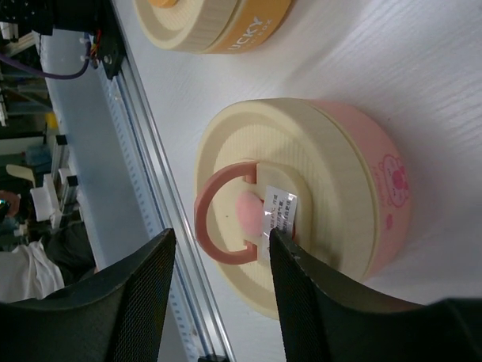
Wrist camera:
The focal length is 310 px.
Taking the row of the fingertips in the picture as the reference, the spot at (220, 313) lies below it.
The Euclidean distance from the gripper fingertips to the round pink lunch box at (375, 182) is 0.07 m.
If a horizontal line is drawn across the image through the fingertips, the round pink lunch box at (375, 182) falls above it.
